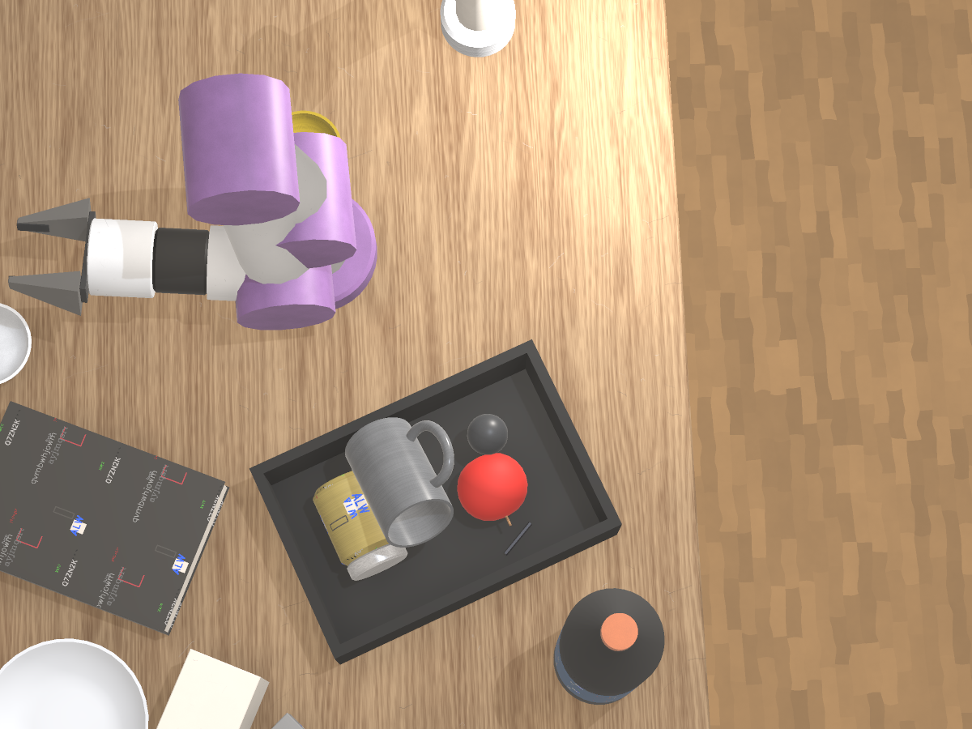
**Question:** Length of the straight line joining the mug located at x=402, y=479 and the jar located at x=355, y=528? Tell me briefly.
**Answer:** About 0.09 metres apart.

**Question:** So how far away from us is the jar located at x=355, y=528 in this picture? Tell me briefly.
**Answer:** Somewhere near 1.89 metres.

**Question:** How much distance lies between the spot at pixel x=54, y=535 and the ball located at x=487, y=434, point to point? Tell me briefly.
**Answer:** That's roughly 0.43 metres.

